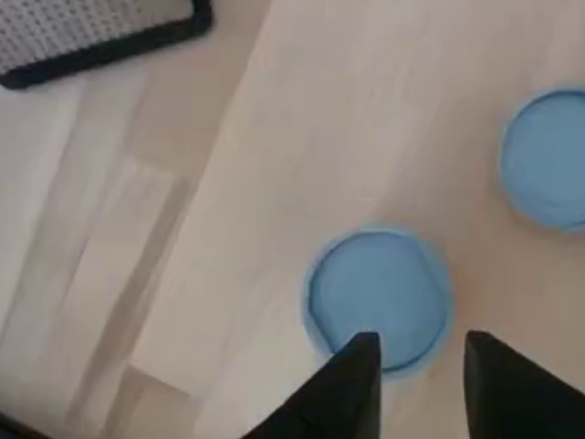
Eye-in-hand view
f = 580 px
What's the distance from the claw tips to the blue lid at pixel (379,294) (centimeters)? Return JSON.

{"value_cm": 13.6}

